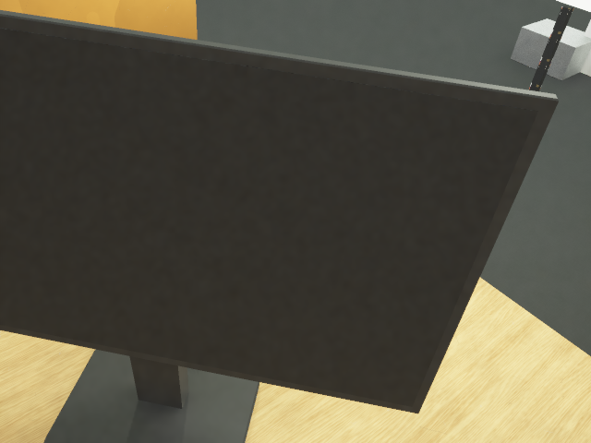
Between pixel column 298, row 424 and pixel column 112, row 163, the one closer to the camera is pixel column 112, row 163.
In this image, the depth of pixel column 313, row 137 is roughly 35.6 centimetres.
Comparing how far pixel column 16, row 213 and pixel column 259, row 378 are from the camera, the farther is pixel column 259, row 378.
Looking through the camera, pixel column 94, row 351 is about 68.6 centimetres away.
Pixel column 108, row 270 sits 48.0 centimetres from the camera.
